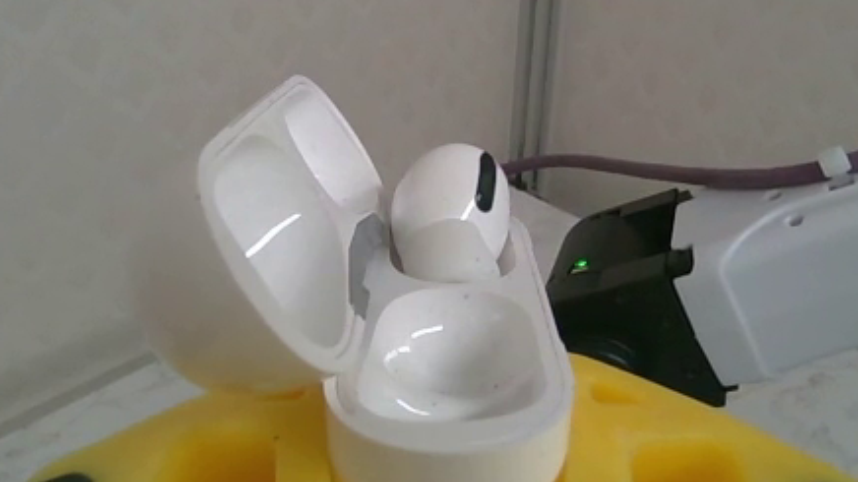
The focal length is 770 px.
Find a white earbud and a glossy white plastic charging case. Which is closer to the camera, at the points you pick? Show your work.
White earbud: pixel (451, 201), depth ≈ 9.1 cm
Glossy white plastic charging case: pixel (272, 282), depth ≈ 6.1 cm
Depths: 6.1 < 9.1
Closer to the camera: glossy white plastic charging case
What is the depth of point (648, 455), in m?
0.067
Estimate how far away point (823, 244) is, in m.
0.242
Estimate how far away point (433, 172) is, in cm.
9.5
